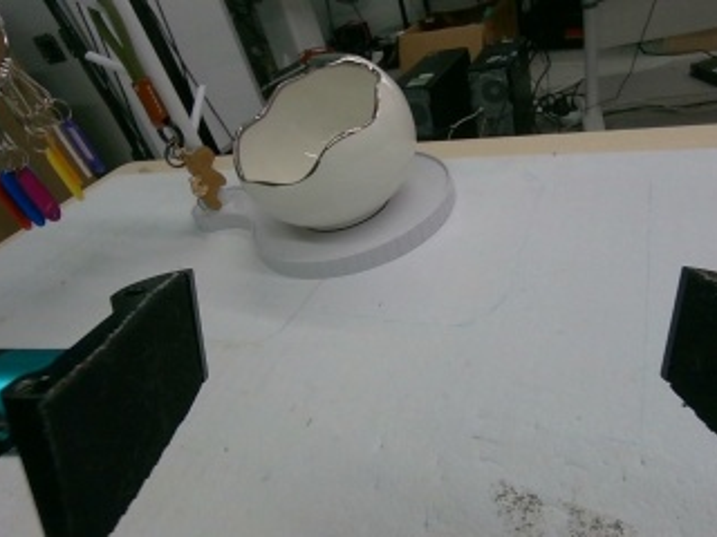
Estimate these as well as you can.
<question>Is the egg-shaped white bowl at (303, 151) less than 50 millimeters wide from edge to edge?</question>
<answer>No</answer>
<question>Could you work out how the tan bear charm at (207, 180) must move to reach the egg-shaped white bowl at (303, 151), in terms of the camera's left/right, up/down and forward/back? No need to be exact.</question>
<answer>Right: 90 millimeters, up: 19 millimeters, back: 28 millimeters</answer>
